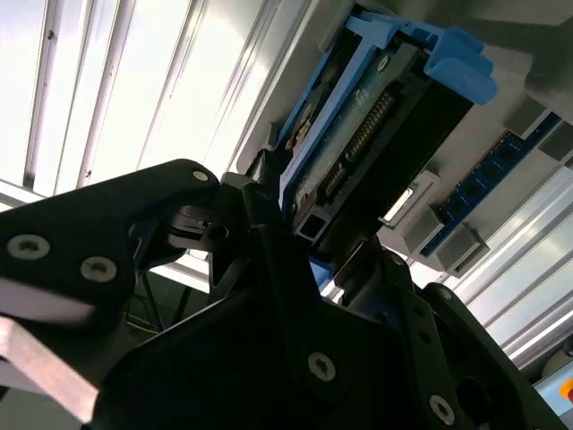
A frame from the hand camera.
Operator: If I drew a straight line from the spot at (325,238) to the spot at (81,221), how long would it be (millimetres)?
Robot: 69
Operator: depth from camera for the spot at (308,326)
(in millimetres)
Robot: 71
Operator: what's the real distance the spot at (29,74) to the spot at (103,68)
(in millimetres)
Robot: 53
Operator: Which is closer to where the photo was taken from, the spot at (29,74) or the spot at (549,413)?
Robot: spot at (549,413)
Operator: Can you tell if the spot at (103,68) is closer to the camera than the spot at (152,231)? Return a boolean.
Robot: false
